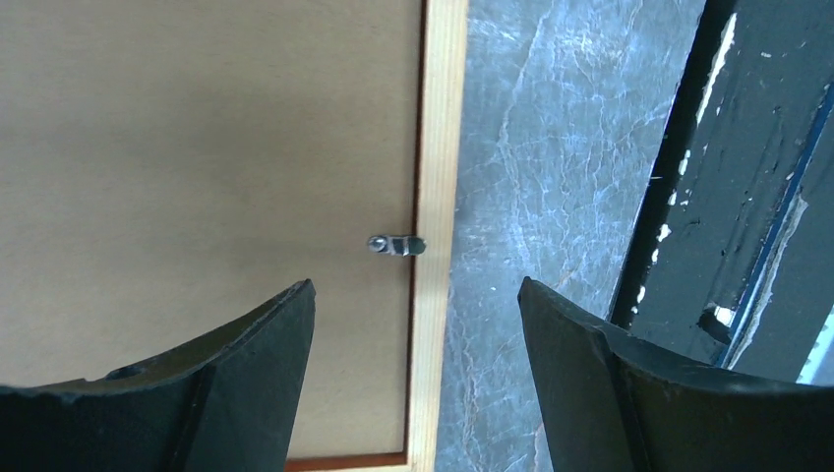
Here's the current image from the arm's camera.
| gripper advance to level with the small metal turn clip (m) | 0.027 |
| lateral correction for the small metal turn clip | left |
